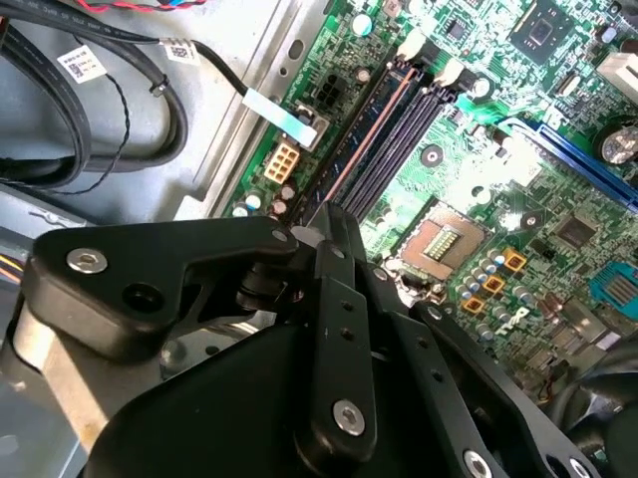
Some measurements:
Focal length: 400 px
**Question:** Compute the depth of the surface at (245, 152) in camera coordinates.
**Answer:** Approx. 20.9 centimeters.

**Question:** Based on this photo, what's the distance between the surface at (245, 152) and the surface at (542, 332)?
**Answer:** Approx. 23.2 centimeters.

**Question:** Range to the surface at (63, 213)?
**Answer:** Approx. 16.3 centimeters.

**Question:** Which is closer: the surface at (501, 310), the surface at (73, 159)?
**Answer:** The surface at (73, 159).

